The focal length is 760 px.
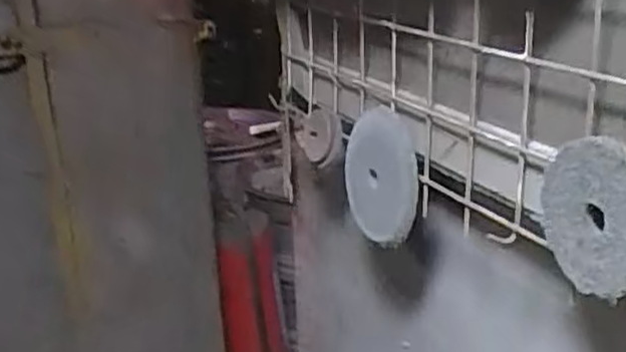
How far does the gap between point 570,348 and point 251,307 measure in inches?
37.80

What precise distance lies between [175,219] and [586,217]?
975 mm

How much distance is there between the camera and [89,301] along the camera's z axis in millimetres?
1250

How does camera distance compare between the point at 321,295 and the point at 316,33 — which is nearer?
the point at 316,33

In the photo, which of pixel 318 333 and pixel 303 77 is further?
pixel 318 333

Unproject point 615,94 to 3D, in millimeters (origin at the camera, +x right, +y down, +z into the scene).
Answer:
(160, -43, 392)

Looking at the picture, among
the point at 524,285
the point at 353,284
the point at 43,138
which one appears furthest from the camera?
the point at 43,138

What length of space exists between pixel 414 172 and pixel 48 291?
82.4cm

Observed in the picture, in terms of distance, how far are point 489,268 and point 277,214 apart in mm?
969

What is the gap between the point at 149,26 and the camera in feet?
3.81

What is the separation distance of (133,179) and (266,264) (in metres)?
0.34

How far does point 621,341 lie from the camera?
46.5 cm

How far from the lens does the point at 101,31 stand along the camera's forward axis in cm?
112.9

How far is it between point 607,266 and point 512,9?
0.656 feet

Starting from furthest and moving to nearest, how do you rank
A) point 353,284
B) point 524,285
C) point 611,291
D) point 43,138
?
point 43,138 → point 353,284 → point 524,285 → point 611,291

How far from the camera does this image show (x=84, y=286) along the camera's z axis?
48.53 inches

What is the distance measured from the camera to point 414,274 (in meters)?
0.70

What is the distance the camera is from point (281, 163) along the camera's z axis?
1.72 m

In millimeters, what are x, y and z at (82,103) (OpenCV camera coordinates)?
(-346, -109, 1188)

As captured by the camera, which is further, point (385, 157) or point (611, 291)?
point (385, 157)

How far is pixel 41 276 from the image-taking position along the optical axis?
1195 mm

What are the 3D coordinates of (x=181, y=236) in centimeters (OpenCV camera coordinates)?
(-21.9, 10.1, 130.3)

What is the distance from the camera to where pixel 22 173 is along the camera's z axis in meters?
1.11
